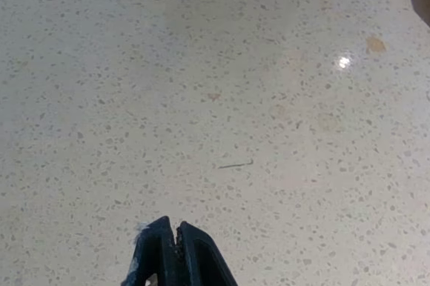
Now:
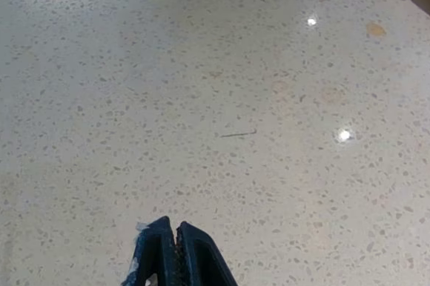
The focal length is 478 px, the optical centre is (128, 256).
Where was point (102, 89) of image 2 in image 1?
[101, 114]
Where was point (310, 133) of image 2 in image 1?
[304, 165]
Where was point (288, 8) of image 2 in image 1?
[289, 18]
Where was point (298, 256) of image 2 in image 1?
out of view
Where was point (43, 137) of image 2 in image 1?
[45, 168]
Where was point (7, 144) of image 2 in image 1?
[10, 176]
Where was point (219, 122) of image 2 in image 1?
[217, 152]
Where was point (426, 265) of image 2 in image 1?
out of view
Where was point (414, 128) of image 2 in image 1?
[404, 159]
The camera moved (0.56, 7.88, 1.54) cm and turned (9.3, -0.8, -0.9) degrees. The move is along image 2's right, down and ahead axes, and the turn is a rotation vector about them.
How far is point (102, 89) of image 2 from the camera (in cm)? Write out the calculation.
Same point in image 1: (101, 114)
Lens distortion: small
Without the rotation = (101, 114) rotated by (-9.3, 0.8, 0.9) degrees = (110, 195)
Disparity in y = 195 - 89 = 106 px
Pixels from centre = 195 - 256 = -61 px
Depth = (focal length * move down - pixels from centre * move ahead) / disparity = (478 * 7.88 - (-61) * 1.54) / 106 = (3766.64 - (-93.94)) / 106 = 3860.58 / 106 = 36.4 cm
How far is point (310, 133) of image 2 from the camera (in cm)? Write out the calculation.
Same point in image 1: (304, 165)
Lens distortion: small
Without the rotation = (304, 165) rotated by (-9.3, 0.8, 0.9) degrees = (309, 246)
Disparity in y = 246 - 133 = 113 px
Pixels from centre = 246 - 256 = -10 px
Depth = (focal length * move down - pixels from centre * move ahead) / disparity = (478 * 7.88 - (-10) * 1.54) / 113 = (3766.64 - (-15.4)) / 113 = 3782.04 / 113 = 33.5 cm
